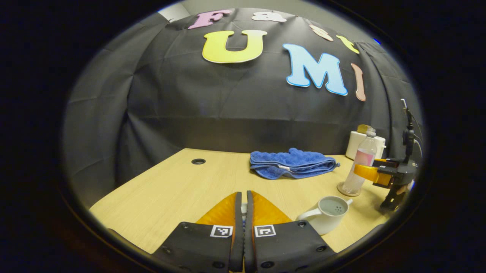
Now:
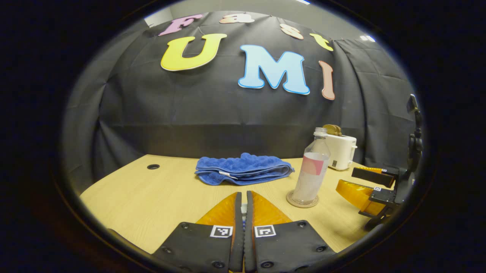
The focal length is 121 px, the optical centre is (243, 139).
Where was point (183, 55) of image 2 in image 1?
[227, 48]
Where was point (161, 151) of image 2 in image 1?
[203, 145]
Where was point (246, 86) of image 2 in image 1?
[294, 84]
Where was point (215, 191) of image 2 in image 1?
[275, 185]
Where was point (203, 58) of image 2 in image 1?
[250, 52]
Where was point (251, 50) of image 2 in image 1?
[294, 49]
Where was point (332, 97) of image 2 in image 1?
[364, 98]
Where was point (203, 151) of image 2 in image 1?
[250, 146]
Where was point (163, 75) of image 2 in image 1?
[207, 67]
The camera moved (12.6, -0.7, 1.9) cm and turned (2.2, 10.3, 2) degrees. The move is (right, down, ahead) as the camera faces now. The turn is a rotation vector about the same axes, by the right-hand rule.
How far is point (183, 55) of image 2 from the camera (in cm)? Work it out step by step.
Same point in image 1: (227, 48)
Lens distortion: too large to triangulate
Estimated depth ≈ 42.9 cm
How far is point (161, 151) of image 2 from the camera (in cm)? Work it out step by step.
Same point in image 1: (203, 145)
Lens distortion: too large to triangulate
Estimated depth ≈ 53.5 cm
